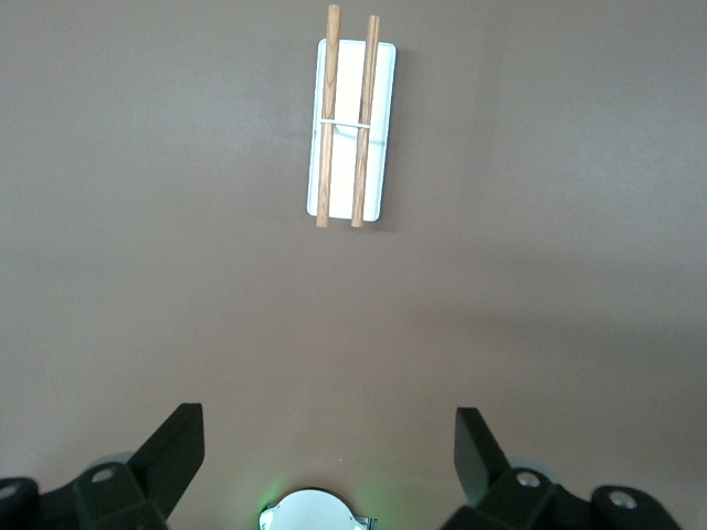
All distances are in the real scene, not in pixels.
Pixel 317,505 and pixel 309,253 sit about 42.1cm from each other.
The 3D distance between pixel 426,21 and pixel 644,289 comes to 48.8cm.
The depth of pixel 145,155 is 63.0cm.
